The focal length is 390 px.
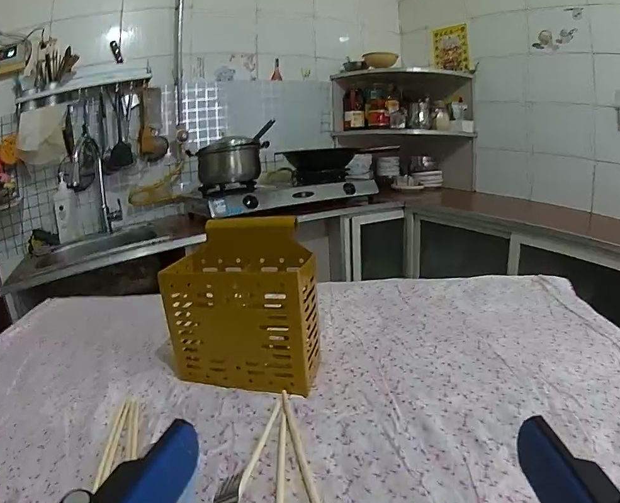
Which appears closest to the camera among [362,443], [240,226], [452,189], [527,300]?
[362,443]

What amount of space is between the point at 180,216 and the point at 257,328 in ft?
4.342

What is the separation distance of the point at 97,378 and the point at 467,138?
1.979 meters

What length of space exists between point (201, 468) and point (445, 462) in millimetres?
204

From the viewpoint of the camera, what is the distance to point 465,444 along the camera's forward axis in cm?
27.9

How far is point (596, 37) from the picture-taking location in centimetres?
114.9

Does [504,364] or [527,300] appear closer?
[504,364]

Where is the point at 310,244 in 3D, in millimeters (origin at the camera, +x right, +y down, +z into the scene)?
(0, -28, 1481)

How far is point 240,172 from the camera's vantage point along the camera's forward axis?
1391 millimetres

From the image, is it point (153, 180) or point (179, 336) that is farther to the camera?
point (153, 180)

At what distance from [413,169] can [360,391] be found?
184.8cm

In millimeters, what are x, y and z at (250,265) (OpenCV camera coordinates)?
(-67, 15, 435)

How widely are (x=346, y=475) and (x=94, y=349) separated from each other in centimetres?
40.7

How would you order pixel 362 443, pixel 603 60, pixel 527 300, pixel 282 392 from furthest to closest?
pixel 603 60, pixel 527 300, pixel 282 392, pixel 362 443

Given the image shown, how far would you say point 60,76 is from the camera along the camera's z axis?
4.010ft

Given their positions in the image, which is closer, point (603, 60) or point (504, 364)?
point (504, 364)

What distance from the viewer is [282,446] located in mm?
299

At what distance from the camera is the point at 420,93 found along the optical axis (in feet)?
6.486

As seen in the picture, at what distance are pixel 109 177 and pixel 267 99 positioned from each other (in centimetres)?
83.4

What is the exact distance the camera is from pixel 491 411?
0.312 m

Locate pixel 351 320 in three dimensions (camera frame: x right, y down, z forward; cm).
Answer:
(5.8, 9.6, 53.4)

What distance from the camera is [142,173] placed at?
60.35 inches

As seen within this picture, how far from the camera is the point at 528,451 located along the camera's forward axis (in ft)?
0.272
